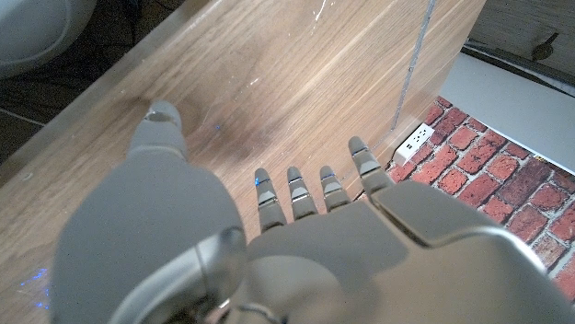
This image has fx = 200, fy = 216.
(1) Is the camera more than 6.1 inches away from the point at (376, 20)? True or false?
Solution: true
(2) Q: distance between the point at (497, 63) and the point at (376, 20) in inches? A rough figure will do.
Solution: about 76 inches
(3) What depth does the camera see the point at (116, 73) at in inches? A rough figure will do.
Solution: about 5 inches
